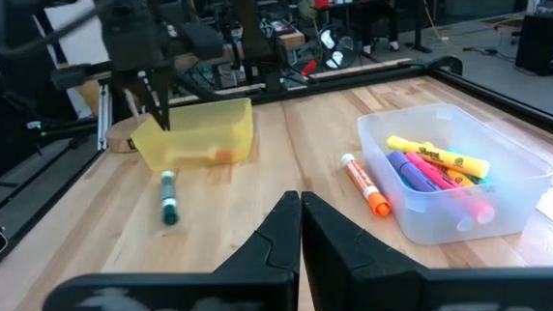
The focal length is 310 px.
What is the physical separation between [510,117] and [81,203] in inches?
26.55

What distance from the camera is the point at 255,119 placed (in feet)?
2.193

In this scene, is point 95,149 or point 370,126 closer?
point 370,126

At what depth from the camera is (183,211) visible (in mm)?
407

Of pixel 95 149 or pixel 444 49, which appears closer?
pixel 95 149

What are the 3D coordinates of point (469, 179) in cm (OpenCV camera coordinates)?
(20.7, 2.5, 33.7)

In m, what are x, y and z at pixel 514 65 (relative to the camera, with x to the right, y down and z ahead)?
(2.483, -0.942, 3.259)

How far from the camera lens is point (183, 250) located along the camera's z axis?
0.338m

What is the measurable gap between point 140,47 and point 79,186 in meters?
0.323

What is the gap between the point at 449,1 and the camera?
4831 mm

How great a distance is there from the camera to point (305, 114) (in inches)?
25.62

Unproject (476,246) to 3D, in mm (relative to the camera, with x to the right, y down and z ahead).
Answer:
(180, 82, 282)

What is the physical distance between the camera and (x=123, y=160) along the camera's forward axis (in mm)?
584

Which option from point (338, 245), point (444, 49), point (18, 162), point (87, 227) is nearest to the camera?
point (338, 245)

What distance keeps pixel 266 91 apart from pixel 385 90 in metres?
0.272

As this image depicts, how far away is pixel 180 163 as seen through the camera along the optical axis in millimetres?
506

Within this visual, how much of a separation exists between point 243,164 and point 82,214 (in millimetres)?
236

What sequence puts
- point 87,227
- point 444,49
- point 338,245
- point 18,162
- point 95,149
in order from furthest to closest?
point 444,49 → point 18,162 → point 95,149 → point 87,227 → point 338,245

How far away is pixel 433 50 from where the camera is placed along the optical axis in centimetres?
407.7

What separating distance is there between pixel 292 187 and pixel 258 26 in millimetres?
381

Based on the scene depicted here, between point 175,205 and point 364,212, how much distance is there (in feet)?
0.757

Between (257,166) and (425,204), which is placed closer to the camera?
(425,204)

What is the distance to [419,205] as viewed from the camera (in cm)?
26.6
